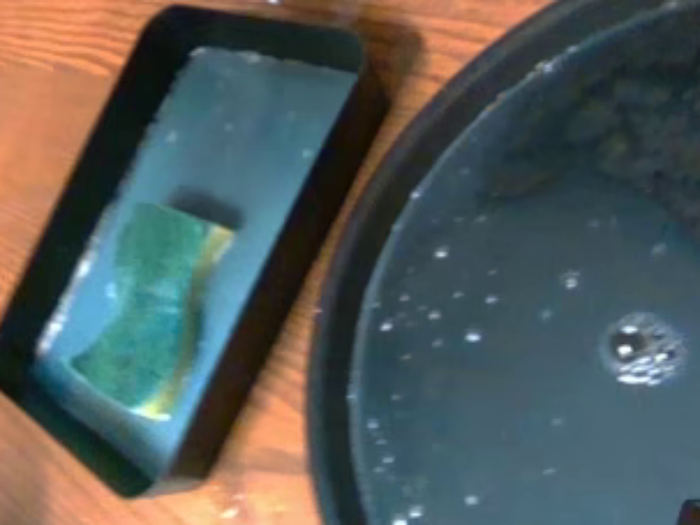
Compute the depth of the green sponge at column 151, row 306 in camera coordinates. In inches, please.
16.7
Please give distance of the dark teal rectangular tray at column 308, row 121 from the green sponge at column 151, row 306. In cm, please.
13.8
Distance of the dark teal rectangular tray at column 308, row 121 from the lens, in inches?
16.9
